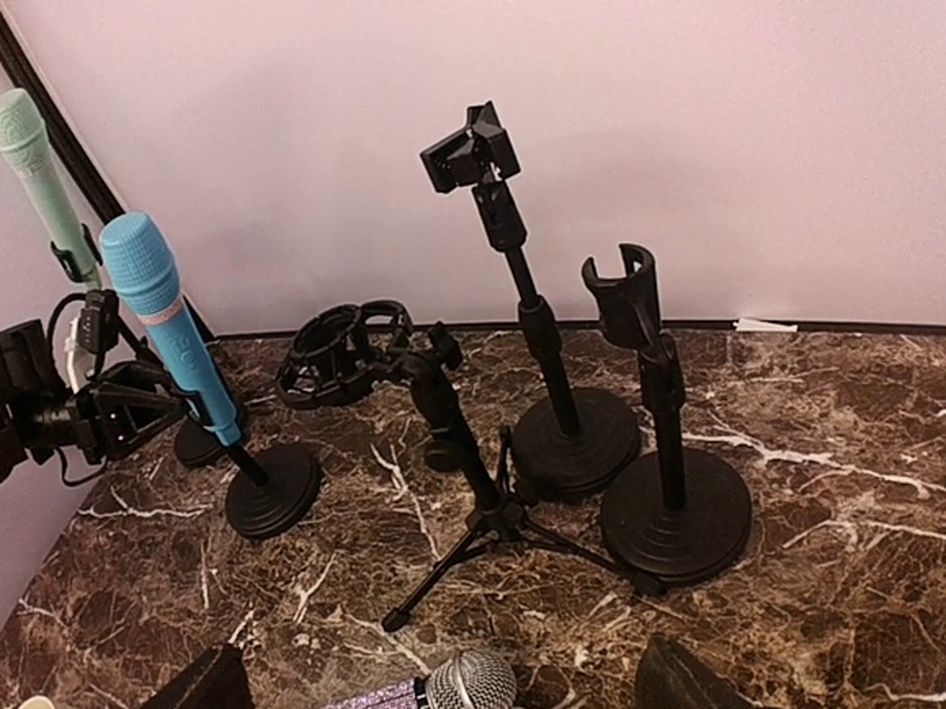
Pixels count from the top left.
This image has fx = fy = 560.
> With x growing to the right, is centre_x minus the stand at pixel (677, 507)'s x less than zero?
Yes
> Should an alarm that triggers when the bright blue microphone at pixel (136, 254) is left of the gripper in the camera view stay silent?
No
